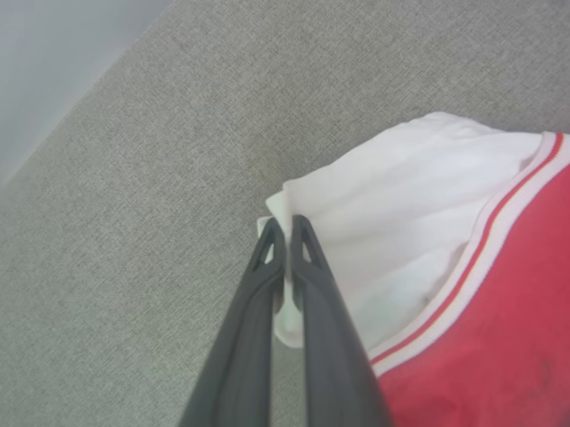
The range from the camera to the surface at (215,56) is 173 mm.
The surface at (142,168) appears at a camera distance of 176 mm.
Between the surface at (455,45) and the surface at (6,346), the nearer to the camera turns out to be the surface at (455,45).
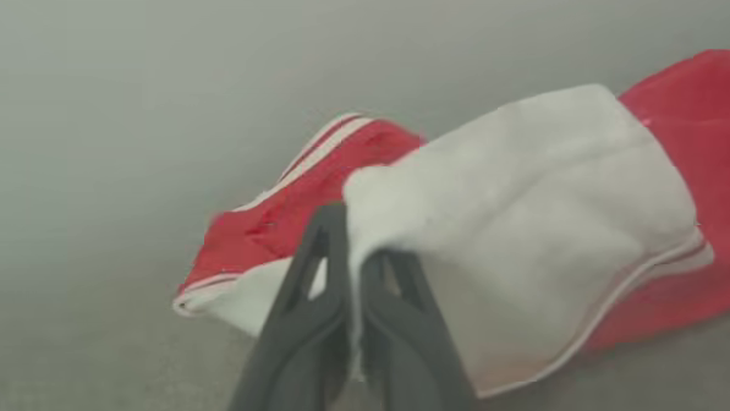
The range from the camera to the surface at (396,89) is 473 mm.
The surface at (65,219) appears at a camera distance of 495 mm.
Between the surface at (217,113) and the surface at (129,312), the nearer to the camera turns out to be the surface at (129,312).
